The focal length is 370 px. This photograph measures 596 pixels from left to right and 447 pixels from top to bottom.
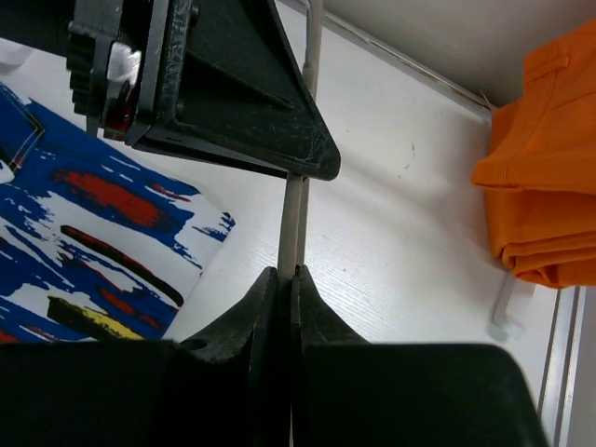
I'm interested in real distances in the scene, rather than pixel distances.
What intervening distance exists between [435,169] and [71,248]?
0.45 meters

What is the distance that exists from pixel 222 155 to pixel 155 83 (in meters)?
0.04

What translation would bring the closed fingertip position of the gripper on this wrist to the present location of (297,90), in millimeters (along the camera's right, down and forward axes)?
(4, -74, 0)

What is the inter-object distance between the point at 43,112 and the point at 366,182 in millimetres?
382

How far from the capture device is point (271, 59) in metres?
0.14

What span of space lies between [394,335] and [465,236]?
0.565 ft

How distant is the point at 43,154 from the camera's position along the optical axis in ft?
1.22

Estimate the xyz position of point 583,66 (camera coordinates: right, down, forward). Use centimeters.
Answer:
(28.9, -16.3, 37.1)

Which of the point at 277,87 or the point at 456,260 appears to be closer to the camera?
the point at 277,87

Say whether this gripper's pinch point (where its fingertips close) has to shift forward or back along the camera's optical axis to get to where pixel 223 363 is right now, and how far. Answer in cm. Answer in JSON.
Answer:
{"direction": "back", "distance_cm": 10.8}

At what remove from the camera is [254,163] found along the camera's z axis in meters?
0.15

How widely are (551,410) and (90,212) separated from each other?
0.57 metres

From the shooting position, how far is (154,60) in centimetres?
10.5

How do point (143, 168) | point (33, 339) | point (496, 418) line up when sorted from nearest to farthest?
point (496, 418), point (33, 339), point (143, 168)

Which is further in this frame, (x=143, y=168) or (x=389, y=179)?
(x=389, y=179)

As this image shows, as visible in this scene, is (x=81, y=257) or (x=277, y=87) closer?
(x=277, y=87)

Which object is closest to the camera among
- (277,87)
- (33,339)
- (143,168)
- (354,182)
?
(277,87)

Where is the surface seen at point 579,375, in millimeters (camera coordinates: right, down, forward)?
(370, 198, 481)

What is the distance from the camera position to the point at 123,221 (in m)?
0.35

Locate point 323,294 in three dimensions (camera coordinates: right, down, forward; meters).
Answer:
(0.027, 0.078, 0.423)

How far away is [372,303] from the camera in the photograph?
1.421 ft

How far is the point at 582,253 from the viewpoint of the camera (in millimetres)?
344

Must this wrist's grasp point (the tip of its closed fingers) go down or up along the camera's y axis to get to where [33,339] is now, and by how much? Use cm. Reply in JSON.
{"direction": "down", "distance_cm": 7.8}

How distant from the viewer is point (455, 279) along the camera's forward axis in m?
0.47

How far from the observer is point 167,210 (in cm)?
36.4

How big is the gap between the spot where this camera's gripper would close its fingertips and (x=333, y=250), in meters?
0.30

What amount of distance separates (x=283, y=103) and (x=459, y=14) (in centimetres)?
50.5
